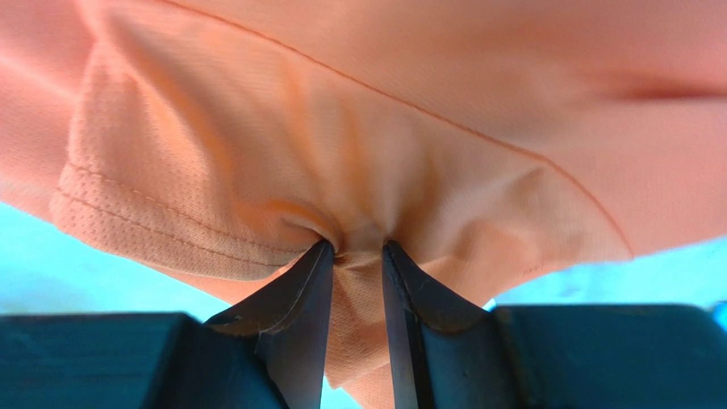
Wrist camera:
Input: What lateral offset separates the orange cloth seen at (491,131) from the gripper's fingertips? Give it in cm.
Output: 5.0 right
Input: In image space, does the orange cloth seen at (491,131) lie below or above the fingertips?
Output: above
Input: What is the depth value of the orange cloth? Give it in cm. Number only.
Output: 13.5
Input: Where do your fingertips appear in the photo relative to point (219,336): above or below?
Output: above
